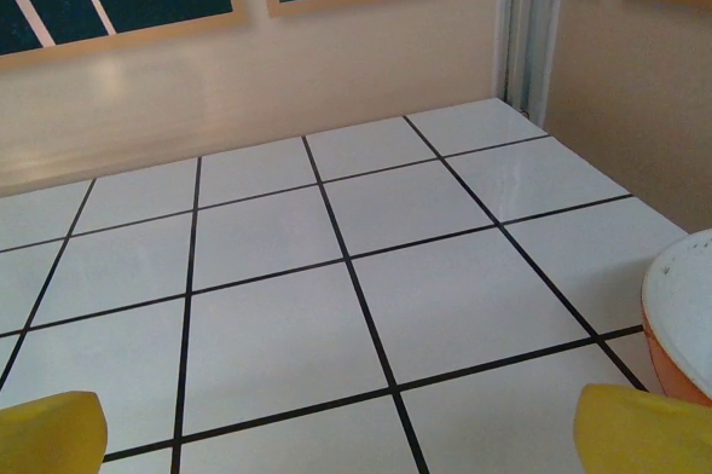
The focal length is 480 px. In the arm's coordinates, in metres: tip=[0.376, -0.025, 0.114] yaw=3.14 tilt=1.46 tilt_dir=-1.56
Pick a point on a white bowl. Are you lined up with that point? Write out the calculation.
White bowl: at (682, 312)
Spot straight below the gripper: below the image
Error right in the image ≈ 0.134 m
Error up in the image ≈ 0.084 m
Image right, in the arm's axes = (cos(yaw), sin(yaw)) = (cos(3.14), sin(3.14)) = (-1.000, 0.002)
Image up, in the arm's axes = (-sin(yaw), cos(yaw)) = (-0.002, -1.000)
Move = error right × image right + error up × image up = 0.134 × (-1.000, 0.002) + 0.084 × (-0.002, -1.000) = (-0.134, -0.084) m
Target = tip + move = (0.376, -0.025) + (-0.134, -0.084) = (0.242, -0.109) m
Length of the move = √((-0.134)² + (-0.084)²) = 0.158 m
Lined up (within 0.02 m)? 0.158 ≥ 0.02, so no
